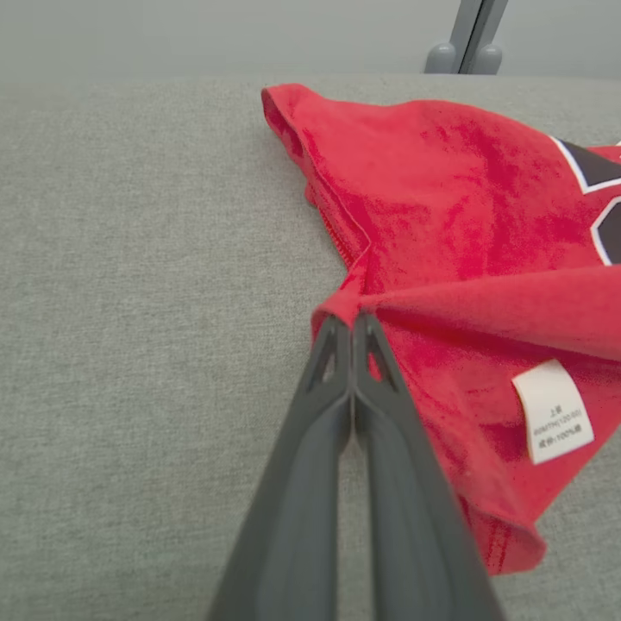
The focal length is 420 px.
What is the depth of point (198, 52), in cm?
53.9
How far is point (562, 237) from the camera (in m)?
0.198
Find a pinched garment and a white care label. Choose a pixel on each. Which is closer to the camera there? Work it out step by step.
Pinched garment: pixel (467, 190), depth ≈ 21.8 cm
White care label: pixel (553, 412), depth ≈ 14.7 cm
Compare the depths: 14.7 < 21.8
Closer: white care label
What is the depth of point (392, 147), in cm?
23.5
